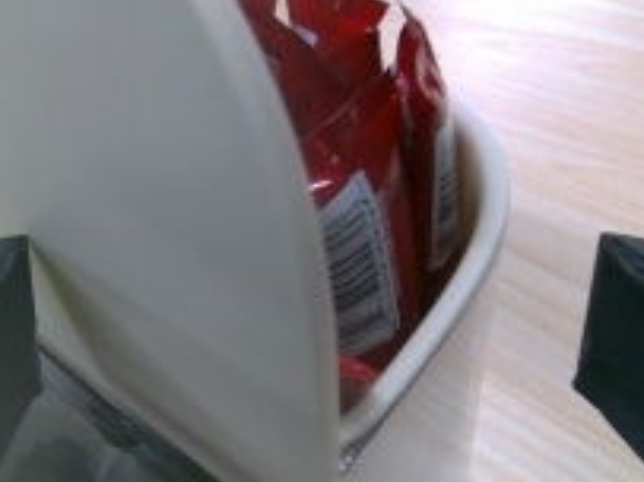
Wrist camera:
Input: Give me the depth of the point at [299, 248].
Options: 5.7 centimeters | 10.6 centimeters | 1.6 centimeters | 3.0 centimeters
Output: 5.7 centimeters
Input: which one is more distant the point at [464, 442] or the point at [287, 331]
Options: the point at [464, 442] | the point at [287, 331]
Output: the point at [464, 442]
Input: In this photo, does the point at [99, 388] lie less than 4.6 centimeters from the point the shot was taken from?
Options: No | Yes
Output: No
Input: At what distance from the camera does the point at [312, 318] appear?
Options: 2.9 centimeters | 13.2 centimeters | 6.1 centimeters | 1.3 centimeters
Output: 6.1 centimeters
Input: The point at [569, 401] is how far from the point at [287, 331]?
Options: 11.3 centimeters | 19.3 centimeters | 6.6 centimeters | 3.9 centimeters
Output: 19.3 centimeters
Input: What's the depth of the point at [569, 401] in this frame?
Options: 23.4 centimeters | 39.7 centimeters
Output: 23.4 centimeters
